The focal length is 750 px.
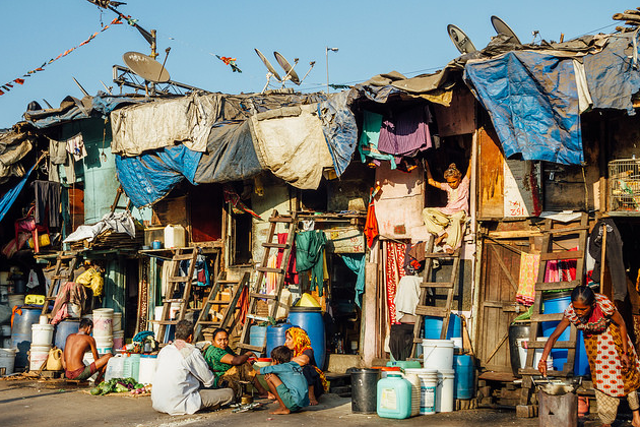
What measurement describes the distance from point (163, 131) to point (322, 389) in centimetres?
684

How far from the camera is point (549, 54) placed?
10281 mm

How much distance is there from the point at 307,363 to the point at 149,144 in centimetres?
698

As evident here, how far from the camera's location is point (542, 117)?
10.2 m

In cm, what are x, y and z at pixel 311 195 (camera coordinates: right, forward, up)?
(-18, 1535, 36)

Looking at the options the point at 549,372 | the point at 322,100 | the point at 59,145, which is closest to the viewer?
the point at 549,372

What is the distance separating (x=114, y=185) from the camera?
60.3ft

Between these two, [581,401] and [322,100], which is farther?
[322,100]

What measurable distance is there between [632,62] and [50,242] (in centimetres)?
1528

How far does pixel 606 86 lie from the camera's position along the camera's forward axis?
980 cm

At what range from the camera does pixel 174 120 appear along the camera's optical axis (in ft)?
50.2

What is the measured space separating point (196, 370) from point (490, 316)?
4.74m

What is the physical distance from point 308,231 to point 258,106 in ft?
11.0

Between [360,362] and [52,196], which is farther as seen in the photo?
[52,196]

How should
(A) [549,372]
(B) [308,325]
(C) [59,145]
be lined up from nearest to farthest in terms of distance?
(A) [549,372], (B) [308,325], (C) [59,145]

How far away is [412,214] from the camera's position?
13.4m

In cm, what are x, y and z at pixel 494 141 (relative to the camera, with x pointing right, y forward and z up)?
(278, 1194, 114)

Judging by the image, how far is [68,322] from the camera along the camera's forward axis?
650 inches

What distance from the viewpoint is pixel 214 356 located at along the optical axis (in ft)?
35.9

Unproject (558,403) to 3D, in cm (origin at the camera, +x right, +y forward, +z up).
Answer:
(257, 806, -204)

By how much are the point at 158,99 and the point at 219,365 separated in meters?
8.21

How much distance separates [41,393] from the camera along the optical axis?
12906 millimetres

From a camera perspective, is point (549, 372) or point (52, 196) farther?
point (52, 196)
